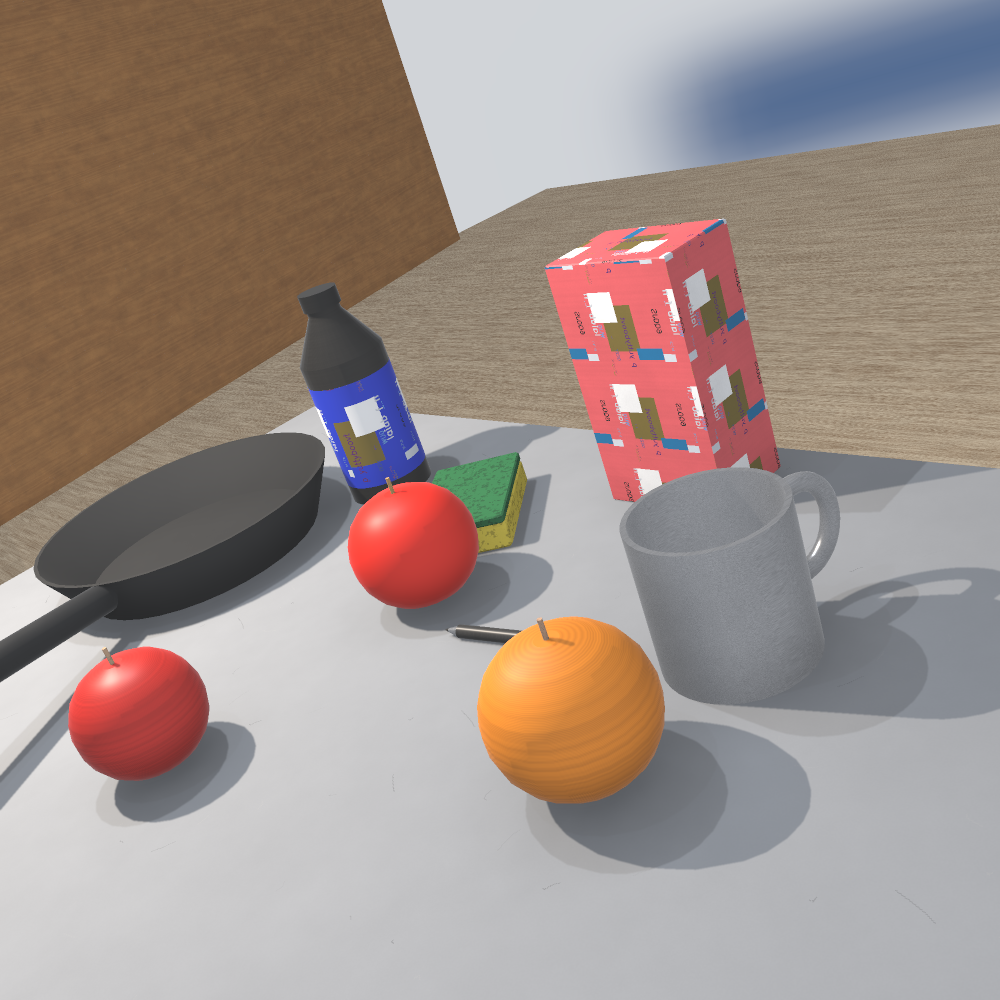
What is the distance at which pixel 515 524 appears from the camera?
2.359 feet

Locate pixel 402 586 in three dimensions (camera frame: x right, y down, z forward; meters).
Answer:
(-0.057, 0.051, 0.628)

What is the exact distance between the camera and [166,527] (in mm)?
926

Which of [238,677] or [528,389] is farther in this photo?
[528,389]

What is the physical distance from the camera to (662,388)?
2.076 ft

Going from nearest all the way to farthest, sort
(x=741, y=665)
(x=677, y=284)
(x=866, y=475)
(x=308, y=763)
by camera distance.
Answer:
(x=741, y=665), (x=308, y=763), (x=677, y=284), (x=866, y=475)

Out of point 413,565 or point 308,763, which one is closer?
point 308,763

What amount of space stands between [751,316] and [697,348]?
116.88 inches

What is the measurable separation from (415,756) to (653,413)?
0.254 meters

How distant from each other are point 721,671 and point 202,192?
15.340 feet

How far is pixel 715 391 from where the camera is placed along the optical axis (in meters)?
0.626

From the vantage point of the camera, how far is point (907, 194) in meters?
4.139

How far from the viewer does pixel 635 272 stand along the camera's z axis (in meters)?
0.601

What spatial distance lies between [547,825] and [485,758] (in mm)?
62

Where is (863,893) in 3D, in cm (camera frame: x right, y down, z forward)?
(12.9, 14.0, 37.9)

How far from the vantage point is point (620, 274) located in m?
0.610

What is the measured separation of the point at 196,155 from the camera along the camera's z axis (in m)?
4.679
